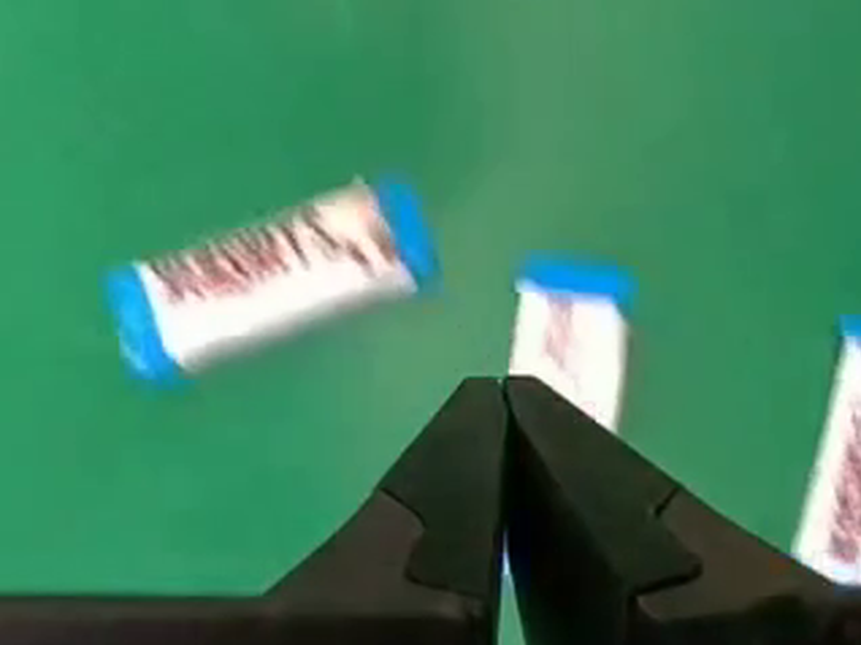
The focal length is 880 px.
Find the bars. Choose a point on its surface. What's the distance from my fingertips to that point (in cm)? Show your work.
Where the fingertips would meet: pixel (510, 421), depth: about 11.0 cm
Bars: pixel (277, 280), depth: about 25.7 cm
Ahead = object depth - fingertip depth = 25.7 - 11.0 = 14.7 cm
Right of the fingertips: about -5.4 cm
Down from the fingertips: about -1.5 cm
Distance = sqrt(ahead^2 + right^2 + down^2) = sqrt(14.7^2 + (-5.4)^2 + (-1.5)^2) = 15.7 cm
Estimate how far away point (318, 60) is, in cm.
28.1
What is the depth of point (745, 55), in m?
0.30
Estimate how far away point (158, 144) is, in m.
0.27
